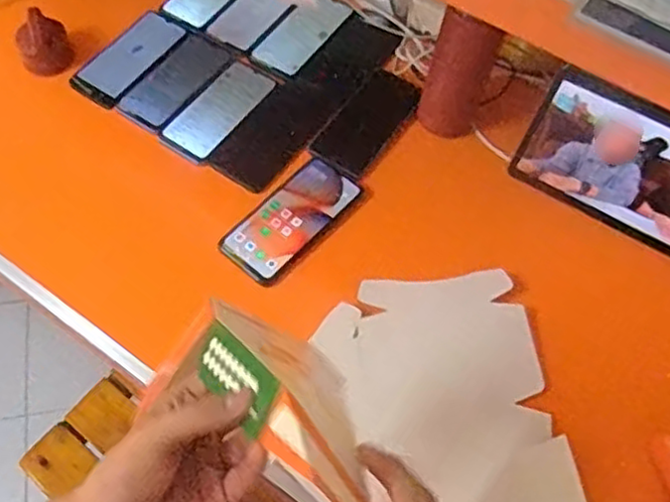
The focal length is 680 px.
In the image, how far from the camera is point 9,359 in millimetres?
1479

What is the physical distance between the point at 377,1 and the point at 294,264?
1.299 feet

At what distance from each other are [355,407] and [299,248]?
18.4cm

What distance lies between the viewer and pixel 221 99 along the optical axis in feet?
2.751

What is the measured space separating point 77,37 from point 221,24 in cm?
18.8

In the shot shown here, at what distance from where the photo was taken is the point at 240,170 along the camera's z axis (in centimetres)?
95.8

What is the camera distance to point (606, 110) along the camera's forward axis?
71.0 cm

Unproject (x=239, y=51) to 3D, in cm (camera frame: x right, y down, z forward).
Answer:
(-12.9, -25.9, 89.0)

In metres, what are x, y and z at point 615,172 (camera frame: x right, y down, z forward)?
(0.285, -0.081, 0.753)

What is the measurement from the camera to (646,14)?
0.488m

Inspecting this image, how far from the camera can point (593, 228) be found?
81.5cm

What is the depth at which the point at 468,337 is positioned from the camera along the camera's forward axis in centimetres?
71.0

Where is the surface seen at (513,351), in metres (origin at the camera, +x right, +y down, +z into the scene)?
(0.174, 0.102, 0.707)

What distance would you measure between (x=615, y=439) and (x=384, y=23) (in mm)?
582

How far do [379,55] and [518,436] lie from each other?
0.552 m

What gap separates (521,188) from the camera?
2.711 ft

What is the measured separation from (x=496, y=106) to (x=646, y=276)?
0.921ft

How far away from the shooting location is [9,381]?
145.6cm
